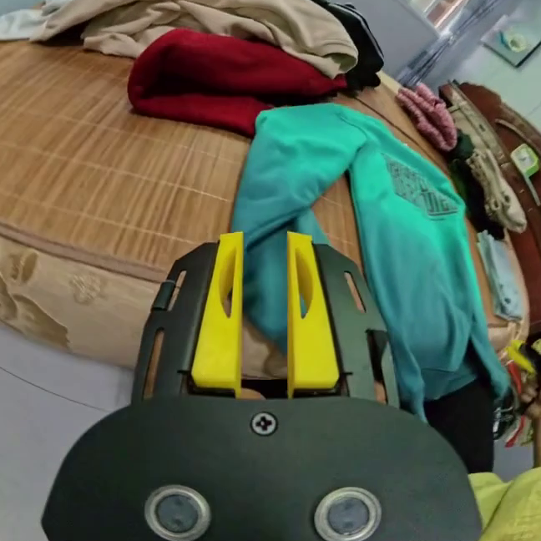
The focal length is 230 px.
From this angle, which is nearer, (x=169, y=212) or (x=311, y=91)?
(x=169, y=212)

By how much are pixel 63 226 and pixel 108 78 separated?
0.283 m

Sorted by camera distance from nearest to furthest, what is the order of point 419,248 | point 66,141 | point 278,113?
point 66,141, point 278,113, point 419,248

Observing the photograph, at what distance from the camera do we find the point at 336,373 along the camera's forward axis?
2.68 inches

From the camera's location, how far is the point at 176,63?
228 millimetres

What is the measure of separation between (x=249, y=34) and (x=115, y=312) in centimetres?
52.8

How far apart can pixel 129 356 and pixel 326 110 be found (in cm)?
58.9

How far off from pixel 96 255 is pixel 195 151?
181mm

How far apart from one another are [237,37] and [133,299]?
49.1 centimetres

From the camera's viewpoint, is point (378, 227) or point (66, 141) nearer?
point (66, 141)

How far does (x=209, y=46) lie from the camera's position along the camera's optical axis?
0.239 metres

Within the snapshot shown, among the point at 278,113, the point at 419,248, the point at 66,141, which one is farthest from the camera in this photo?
the point at 419,248

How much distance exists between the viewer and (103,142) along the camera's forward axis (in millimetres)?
216

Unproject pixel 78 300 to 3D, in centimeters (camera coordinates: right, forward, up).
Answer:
(-17.9, 17.7, -3.4)

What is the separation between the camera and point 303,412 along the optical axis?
5.3cm

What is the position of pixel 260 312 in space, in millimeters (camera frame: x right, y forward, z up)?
(-10, 232, -42)

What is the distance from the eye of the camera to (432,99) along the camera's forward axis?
2.458 ft

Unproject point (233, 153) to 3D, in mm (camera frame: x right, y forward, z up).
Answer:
(-52, 299, 163)

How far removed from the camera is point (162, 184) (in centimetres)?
23.7

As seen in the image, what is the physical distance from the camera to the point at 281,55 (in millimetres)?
347

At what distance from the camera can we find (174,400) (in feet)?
0.175

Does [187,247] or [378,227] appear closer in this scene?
[187,247]

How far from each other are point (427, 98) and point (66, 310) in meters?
1.401
